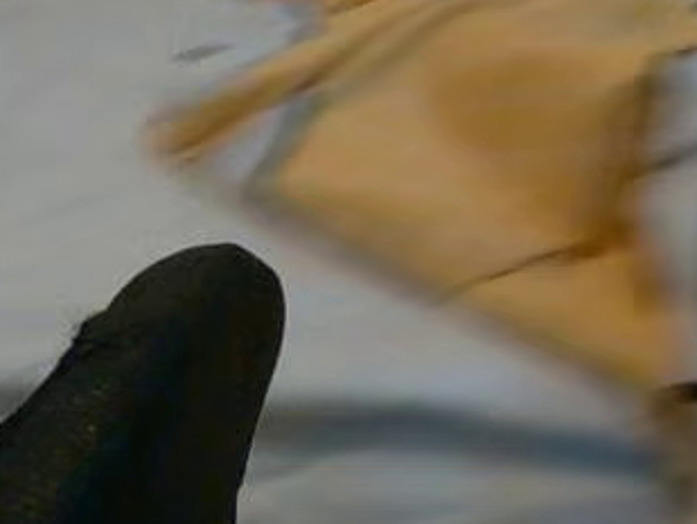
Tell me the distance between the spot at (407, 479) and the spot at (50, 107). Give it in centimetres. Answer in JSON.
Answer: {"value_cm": 30.7}
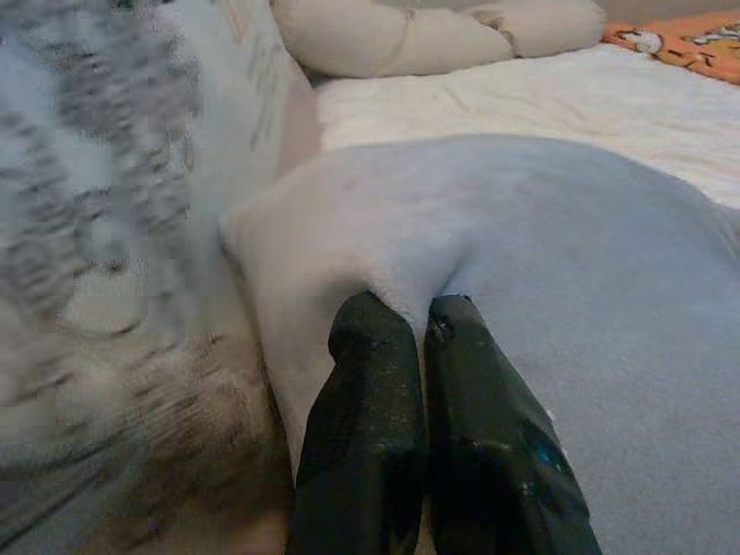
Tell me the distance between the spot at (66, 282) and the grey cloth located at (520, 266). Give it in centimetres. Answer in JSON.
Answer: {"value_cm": 11.3}
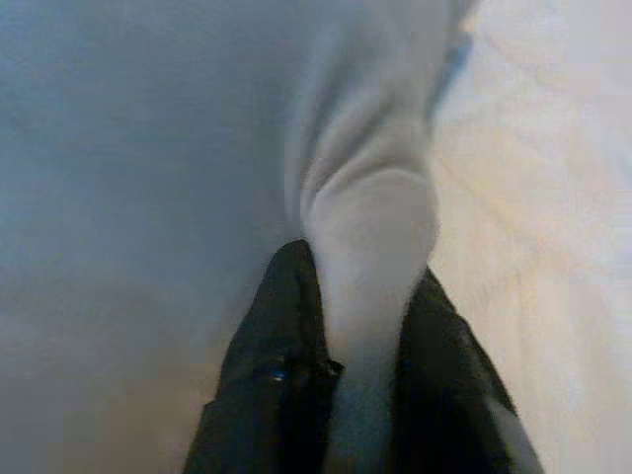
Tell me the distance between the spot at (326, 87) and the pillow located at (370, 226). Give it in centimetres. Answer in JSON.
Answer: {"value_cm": 3.7}
